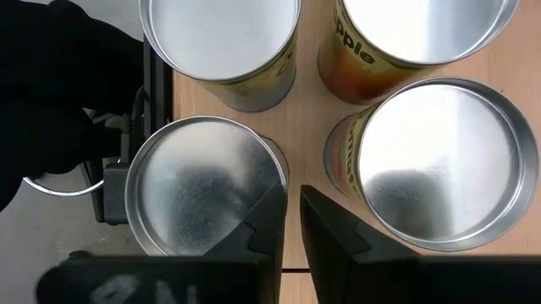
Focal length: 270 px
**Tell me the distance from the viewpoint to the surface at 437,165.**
110 mm.

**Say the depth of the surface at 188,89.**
247 mm.

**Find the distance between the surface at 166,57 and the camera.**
122 mm.

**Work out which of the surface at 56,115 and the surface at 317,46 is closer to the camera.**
The surface at 317,46.

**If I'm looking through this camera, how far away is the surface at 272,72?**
131 mm.

